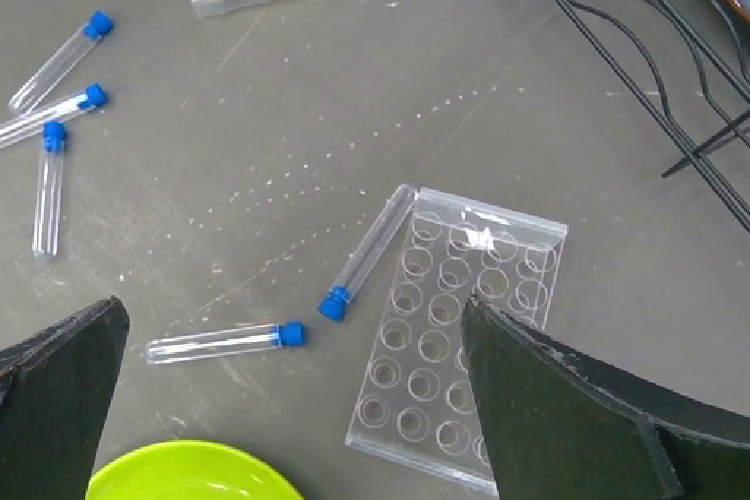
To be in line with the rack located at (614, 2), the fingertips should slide 19 centimetres to the right.
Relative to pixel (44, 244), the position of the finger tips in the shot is lower.
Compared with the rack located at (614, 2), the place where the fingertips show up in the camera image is lower.
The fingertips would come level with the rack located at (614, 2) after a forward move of 26 centimetres.
